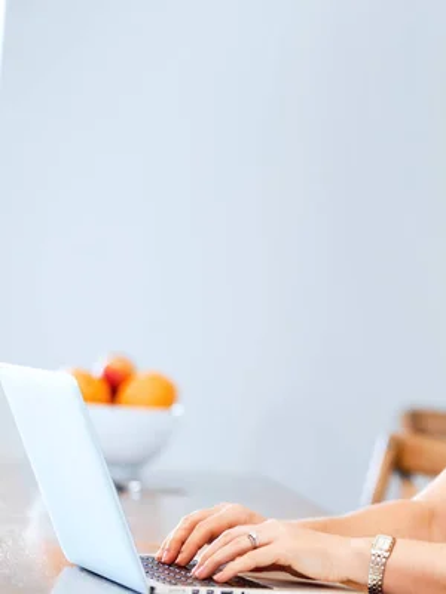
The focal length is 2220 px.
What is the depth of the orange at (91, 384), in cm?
269.4
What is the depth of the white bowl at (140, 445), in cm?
267.0
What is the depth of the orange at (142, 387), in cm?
272.2
